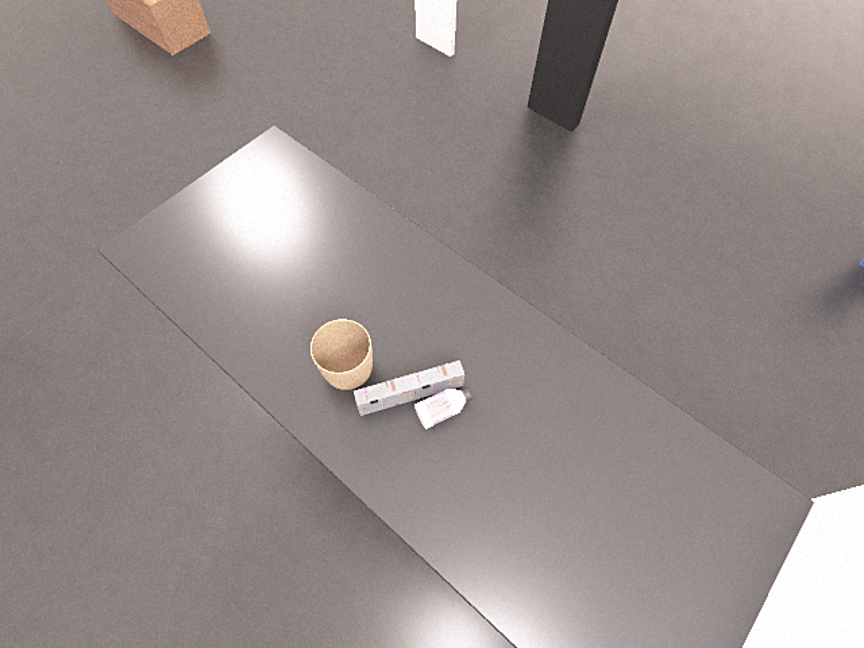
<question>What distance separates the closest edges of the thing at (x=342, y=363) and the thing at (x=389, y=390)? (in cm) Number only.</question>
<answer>2.4</answer>
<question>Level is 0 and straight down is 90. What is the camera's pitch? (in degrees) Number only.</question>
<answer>62</answer>
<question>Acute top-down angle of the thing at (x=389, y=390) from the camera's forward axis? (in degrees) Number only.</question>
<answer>72</answer>
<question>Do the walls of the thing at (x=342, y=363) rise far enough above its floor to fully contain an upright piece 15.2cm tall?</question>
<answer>nope</answer>
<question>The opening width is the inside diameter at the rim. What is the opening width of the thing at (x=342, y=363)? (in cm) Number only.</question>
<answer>11.9</answer>
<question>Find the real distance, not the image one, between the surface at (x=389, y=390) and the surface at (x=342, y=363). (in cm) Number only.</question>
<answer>15.8</answer>
